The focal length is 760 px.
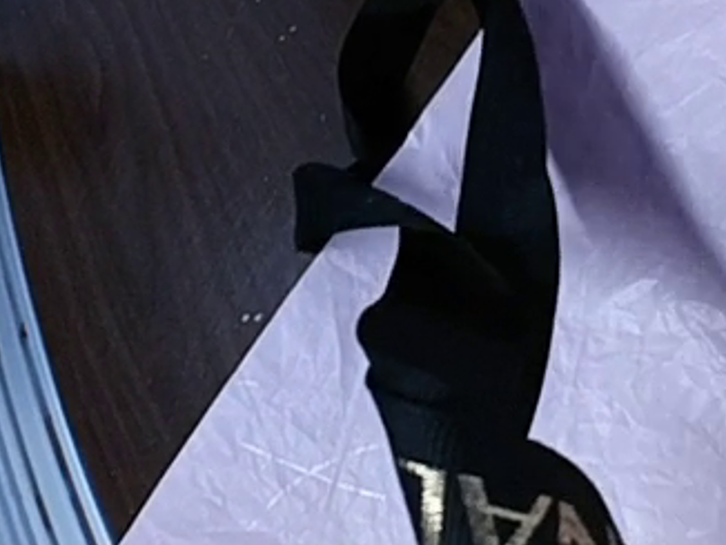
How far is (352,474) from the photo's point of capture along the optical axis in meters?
0.198

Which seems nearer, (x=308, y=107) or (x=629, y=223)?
(x=629, y=223)

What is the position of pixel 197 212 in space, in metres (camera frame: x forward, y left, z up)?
(0.298, 0.067, 0.023)

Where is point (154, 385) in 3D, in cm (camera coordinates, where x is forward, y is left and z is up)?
(29.9, 8.5, -4.7)

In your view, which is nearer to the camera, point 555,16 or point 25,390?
point 555,16

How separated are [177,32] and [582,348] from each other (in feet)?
0.804

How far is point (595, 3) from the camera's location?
171mm

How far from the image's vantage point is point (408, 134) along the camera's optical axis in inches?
9.27

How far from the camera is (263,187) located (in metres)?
0.279

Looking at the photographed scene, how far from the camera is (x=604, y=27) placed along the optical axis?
6.66 inches

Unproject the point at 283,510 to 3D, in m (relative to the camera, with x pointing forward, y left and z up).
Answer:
(0.208, 0.024, -0.068)

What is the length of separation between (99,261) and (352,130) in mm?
151

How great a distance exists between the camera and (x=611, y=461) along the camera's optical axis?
15.5cm

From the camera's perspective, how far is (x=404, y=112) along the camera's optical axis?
243 mm

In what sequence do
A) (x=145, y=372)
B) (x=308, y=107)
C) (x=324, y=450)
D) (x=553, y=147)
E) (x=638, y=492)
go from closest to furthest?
(x=638, y=492), (x=553, y=147), (x=324, y=450), (x=308, y=107), (x=145, y=372)

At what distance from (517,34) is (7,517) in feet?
1.113

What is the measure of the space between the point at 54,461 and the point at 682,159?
12.06 inches

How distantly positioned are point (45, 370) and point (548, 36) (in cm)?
28.5

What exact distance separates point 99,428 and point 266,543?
13.9 centimetres

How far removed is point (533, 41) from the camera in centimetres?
18.3

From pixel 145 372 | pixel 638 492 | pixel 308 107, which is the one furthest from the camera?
pixel 145 372

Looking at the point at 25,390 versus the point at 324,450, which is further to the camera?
the point at 25,390

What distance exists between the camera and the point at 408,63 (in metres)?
0.246
